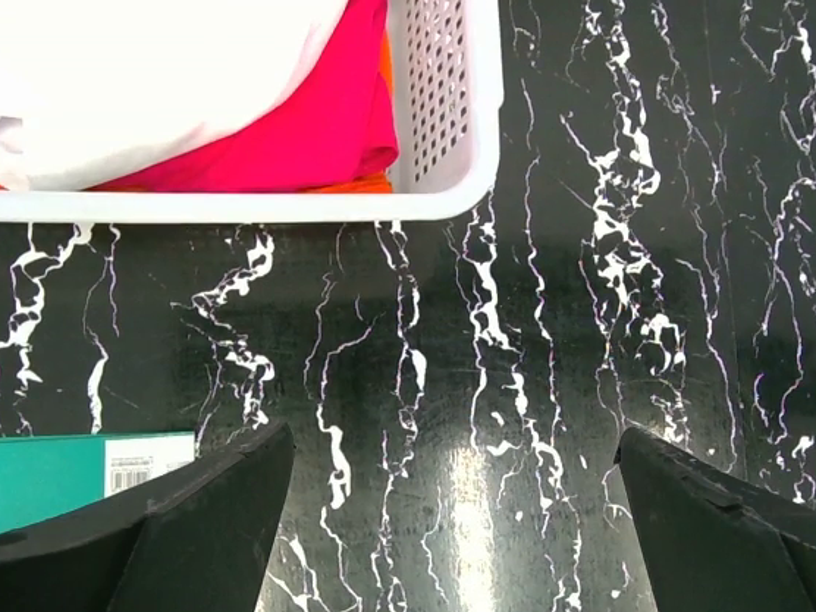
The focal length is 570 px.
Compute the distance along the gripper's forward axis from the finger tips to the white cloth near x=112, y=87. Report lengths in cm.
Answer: 20.4
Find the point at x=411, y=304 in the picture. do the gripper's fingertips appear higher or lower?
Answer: lower
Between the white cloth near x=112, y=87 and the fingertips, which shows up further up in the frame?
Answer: the white cloth near x=112, y=87
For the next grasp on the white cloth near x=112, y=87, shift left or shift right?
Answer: left
